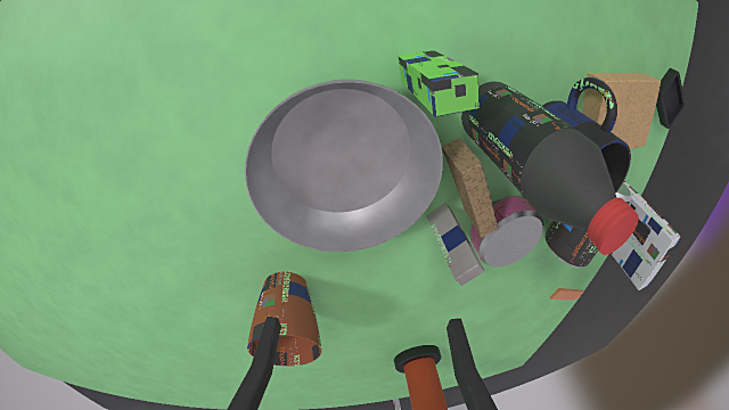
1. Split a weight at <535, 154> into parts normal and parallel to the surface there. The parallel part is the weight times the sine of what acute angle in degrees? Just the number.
90
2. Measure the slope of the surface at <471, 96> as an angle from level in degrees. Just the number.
0
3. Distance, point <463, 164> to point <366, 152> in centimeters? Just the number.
8.0
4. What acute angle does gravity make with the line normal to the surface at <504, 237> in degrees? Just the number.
0
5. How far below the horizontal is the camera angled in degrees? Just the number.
52
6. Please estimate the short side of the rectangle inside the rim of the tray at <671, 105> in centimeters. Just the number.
4.4
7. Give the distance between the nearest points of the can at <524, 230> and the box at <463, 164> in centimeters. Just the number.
1.1
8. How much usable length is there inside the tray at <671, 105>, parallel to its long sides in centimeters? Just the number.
6.4
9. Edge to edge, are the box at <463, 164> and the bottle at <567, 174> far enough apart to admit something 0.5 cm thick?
yes
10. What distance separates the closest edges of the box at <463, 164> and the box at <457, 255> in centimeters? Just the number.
1.3
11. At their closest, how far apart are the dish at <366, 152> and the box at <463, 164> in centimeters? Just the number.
1.4
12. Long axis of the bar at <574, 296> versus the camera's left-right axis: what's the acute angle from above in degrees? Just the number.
22
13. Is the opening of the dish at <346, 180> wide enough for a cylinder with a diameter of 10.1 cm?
yes
